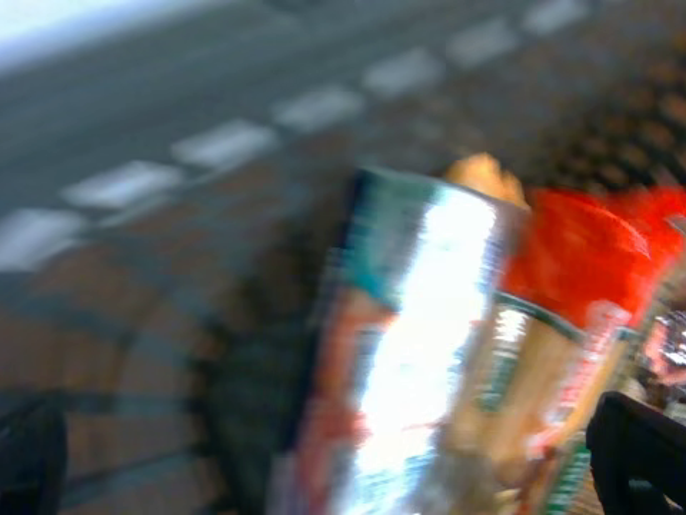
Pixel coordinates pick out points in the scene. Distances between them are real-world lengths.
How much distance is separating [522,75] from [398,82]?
0.07 m

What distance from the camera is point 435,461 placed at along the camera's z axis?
215 millimetres

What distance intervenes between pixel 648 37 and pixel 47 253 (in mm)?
287

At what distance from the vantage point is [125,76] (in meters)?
0.13

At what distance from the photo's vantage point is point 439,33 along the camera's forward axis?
16.5 centimetres

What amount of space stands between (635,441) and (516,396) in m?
0.12

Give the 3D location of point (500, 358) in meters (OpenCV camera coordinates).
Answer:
(0.067, 0.043, 0.195)

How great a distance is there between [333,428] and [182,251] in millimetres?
105

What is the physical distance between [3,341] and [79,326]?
0.04 metres

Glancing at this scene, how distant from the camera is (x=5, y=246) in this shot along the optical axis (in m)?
0.15

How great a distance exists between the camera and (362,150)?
207 mm

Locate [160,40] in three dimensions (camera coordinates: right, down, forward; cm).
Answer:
(-5.0, -5.9, 12.7)

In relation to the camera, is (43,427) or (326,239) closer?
(43,427)

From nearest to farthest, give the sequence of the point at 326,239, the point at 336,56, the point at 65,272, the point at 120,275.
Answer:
the point at 336,56 < the point at 65,272 < the point at 120,275 < the point at 326,239

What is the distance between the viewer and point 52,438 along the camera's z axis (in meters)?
0.09

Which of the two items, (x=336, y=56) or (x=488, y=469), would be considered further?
(x=488, y=469)

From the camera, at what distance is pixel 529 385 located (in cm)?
19.0

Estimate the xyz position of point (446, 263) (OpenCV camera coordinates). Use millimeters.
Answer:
(42, 3, 188)

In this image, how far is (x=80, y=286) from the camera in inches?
7.43

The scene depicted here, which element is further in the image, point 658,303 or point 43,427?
point 658,303

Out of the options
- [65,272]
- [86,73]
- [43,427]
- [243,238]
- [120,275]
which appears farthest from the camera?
[243,238]

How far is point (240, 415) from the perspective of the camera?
33.2cm

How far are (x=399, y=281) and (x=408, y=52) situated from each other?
3.46 inches
